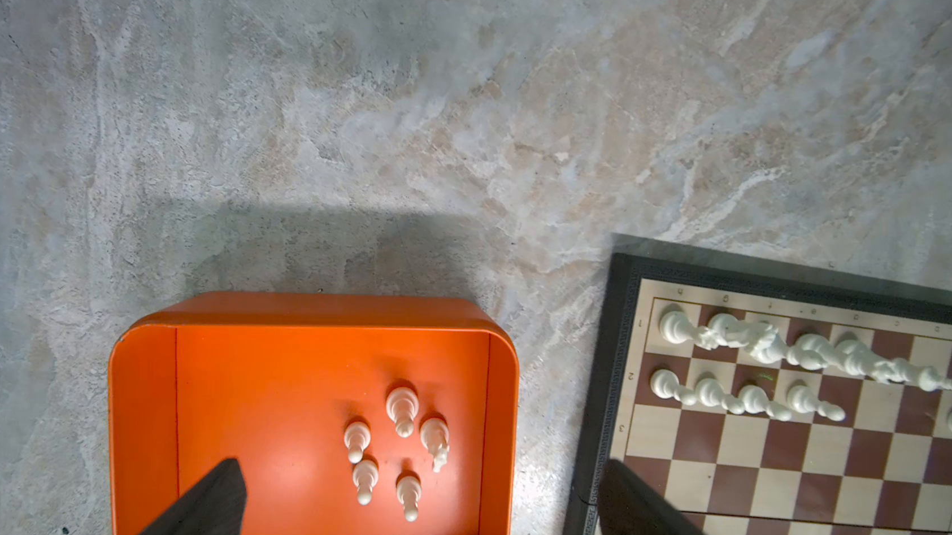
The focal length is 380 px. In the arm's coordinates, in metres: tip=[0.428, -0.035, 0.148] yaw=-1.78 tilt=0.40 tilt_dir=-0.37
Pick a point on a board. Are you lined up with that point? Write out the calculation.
Board: pixel (832, 504)
Where the gripper would land: (401, 332)
Offset right in the picture ≈ 0.286 m
Offset up in the picture ≈ -0.113 m
Picture right, in the arm's axes = (cos(yaw), sin(yaw)) = (cos(-1.78), sin(-1.78)) = (-0.208, -0.978)
Picture up, in the arm's axes = (-sin(yaw), cos(yaw)) = (0.978, -0.208)
Move = offset right × picture right + offset up × picture up = 0.286 × (-0.208, -0.978) + (-0.113) × (0.978, -0.208) = (-0.170, -0.256) m
Target = tip + move = (0.428, -0.035) + (-0.170, -0.256) = (0.258, -0.291) m
Distance to move = √((-0.170)² + (-0.256)²) = 0.307 m
Lined up (within 0.02 m)? 0.307 ≥ 0.02, so no
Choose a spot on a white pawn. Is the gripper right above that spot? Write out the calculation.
White pawn: pixel (666, 386)
Where the gripper would land: (401, 332)
Offset right in the picture ≈ 0.155 m
Offset up in the picture ≈ -0.028 m
Picture right, in the arm's axes = (cos(yaw), sin(yaw)) = (cos(-1.78), sin(-1.78)) = (-0.208, -0.978)
Picture up, in the arm's axes = (-sin(yaw), cos(yaw)) = (0.978, -0.208)
Move = offset right × picture right + offset up × picture up = 0.155 × (-0.208, -0.978) + (-0.028) × (0.978, -0.208) = (-0.060, -0.146) m
Target = tip + move = (0.428, -0.035) + (-0.060, -0.146) = (0.368, -0.181) m
Distance to move = √((-0.060)² + (-0.146)²) = 0.158 m
Lined up (within 0.02 m)? 0.158 ≥ 0.02, so no
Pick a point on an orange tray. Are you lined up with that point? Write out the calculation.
Orange tray: pixel (241, 374)
Where the gripper would land: (401, 332)
Offset right in the picture ≈ -0.094 m
Offset up in the picture ≈ -0.021 m
Picture right, in the arm's axes = (cos(yaw), sin(yaw)) = (cos(-1.78), sin(-1.78)) = (-0.208, -0.978)
Picture up, in the arm's axes = (-sin(yaw), cos(yaw)) = (0.978, -0.208)
Move = offset right × picture right + offset up × picture up = -0.094 × (-0.208, -0.978) + (-0.021) × (0.978, -0.208) = (-0.001, 0.096) m
Target = tip + move = (0.428, -0.035) + (-0.001, 0.096) = (0.427, 0.061) m
Distance to move = √((-0.001)² + 0.096²) = 0.096 m
Lined up (within 0.02 m)? 0.096 ≥ 0.02, so no
